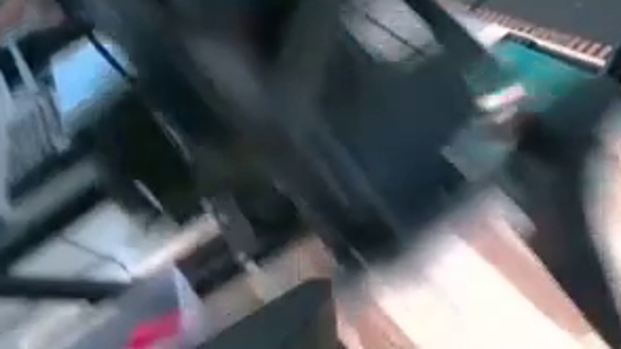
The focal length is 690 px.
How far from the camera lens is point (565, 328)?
1.629 ft

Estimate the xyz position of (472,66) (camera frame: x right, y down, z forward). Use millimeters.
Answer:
(48, -32, 199)

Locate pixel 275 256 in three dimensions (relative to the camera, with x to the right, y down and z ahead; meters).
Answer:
(-0.035, 0.094, 0.795)

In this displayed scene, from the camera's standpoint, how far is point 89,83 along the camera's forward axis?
4.066 ft

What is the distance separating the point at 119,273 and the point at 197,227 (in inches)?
7.25

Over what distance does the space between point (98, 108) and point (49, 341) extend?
44.8 centimetres

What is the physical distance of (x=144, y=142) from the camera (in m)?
1.168

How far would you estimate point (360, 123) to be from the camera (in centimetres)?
20.3

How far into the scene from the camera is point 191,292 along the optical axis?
744 millimetres

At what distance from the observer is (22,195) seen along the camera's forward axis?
1.198 m

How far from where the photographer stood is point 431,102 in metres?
0.199

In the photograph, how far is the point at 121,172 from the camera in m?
1.173

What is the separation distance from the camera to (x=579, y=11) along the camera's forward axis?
300.2 cm

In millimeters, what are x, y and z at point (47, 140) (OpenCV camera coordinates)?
(-448, -58, 1304)
